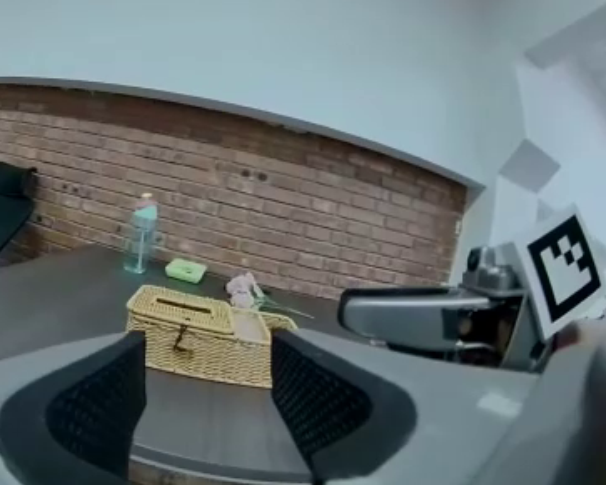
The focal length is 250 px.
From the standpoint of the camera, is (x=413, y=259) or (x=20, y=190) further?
(x=413, y=259)

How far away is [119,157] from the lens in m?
0.83

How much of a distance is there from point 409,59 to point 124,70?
49.90 inches

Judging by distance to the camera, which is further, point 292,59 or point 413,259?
point 413,259

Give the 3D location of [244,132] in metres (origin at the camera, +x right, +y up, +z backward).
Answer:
(-0.229, 0.465, -0.978)

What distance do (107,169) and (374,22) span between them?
1405 mm

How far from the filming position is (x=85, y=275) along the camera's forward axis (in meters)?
0.54

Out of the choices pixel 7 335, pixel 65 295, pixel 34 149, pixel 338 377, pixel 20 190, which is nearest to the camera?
pixel 338 377

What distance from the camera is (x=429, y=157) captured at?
109.0cm

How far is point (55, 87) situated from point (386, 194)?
1698 millimetres

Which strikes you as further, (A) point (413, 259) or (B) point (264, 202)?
(A) point (413, 259)

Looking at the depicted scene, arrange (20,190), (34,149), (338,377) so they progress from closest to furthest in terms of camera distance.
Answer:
(338,377), (20,190), (34,149)

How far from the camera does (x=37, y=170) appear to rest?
70.9 centimetres

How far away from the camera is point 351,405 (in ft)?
0.25

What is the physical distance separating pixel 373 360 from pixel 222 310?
1.382ft

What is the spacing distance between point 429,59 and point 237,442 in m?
1.54

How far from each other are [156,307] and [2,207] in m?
0.99

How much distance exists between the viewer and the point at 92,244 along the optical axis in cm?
82.4

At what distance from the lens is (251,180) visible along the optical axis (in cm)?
101.2

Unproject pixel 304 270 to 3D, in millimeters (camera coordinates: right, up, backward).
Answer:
(9, -123, -1125)

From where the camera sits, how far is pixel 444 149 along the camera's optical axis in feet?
3.65

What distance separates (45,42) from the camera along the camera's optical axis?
1.702 ft

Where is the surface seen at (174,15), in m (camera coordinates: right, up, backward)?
(-0.466, 0.950, -0.699)
